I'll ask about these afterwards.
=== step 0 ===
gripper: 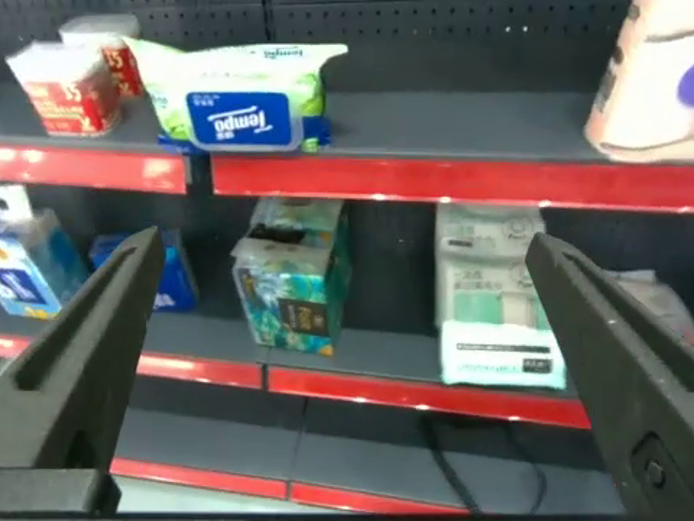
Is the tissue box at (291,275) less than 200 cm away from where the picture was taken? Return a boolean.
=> true
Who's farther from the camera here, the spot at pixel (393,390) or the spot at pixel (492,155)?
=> spot at pixel (393,390)
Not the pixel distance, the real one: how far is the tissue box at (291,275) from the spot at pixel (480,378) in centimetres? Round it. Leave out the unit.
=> 32
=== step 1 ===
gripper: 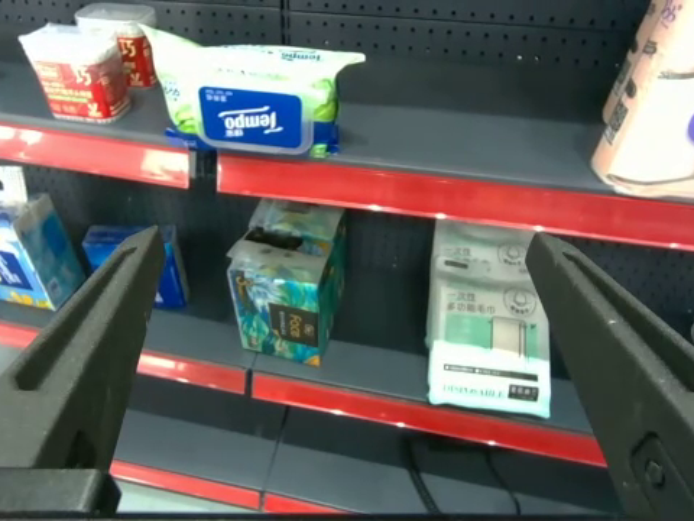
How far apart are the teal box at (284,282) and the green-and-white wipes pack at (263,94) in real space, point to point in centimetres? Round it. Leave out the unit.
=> 28
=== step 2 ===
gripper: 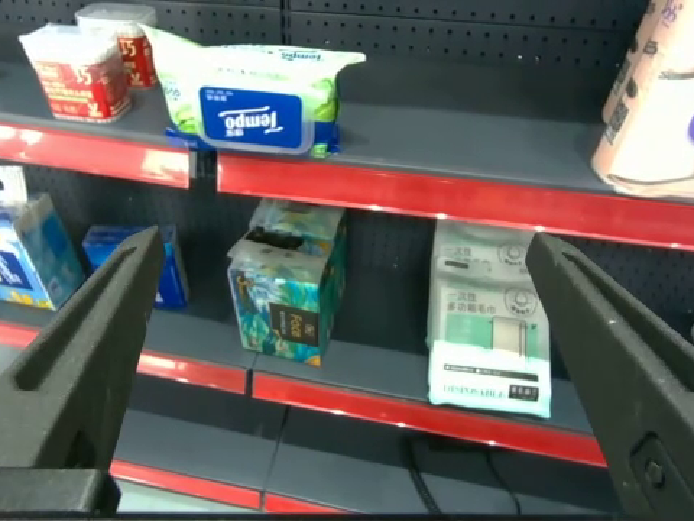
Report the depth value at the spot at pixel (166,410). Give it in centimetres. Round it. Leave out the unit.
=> 102
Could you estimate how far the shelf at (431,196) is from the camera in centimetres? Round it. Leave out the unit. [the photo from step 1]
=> 47
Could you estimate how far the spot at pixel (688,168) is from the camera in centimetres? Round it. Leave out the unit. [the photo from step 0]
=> 44
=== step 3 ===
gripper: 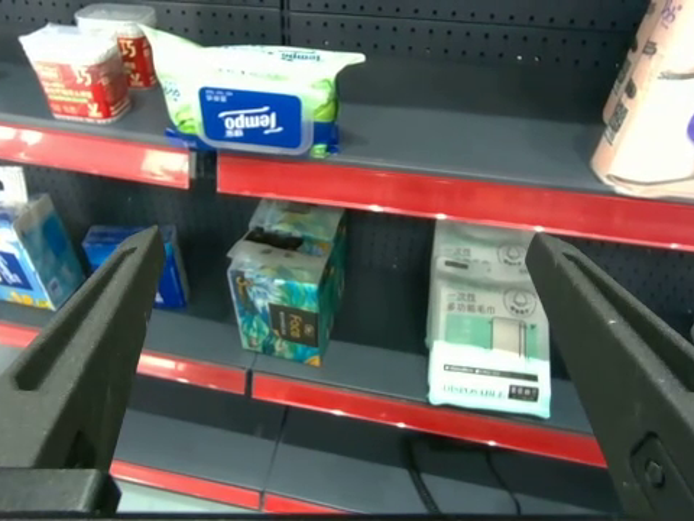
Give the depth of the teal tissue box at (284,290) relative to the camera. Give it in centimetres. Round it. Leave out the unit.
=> 64
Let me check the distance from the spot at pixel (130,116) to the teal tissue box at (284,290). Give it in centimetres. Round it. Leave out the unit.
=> 28
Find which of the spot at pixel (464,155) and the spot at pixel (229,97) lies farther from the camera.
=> spot at pixel (464,155)
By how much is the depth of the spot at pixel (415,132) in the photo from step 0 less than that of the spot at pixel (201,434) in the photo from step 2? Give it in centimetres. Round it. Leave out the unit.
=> 49
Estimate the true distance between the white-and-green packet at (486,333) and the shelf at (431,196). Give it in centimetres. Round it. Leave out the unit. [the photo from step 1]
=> 34
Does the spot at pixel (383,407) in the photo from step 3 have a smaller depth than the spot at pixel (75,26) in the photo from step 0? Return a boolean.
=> false
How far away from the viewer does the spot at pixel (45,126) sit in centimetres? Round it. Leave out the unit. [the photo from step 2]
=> 48
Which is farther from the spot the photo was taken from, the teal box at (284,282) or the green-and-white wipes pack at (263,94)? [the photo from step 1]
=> teal box
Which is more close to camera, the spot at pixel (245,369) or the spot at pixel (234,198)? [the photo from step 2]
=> spot at pixel (245,369)
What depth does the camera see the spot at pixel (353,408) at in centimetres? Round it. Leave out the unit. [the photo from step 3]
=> 72
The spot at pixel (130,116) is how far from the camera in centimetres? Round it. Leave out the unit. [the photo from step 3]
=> 51
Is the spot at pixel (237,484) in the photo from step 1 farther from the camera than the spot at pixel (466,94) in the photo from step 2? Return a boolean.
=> true
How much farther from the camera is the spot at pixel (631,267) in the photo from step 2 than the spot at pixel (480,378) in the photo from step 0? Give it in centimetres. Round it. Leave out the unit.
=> 16
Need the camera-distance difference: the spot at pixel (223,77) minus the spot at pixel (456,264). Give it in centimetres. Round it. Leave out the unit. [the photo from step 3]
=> -38
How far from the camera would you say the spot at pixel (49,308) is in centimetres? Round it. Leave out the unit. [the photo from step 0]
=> 76
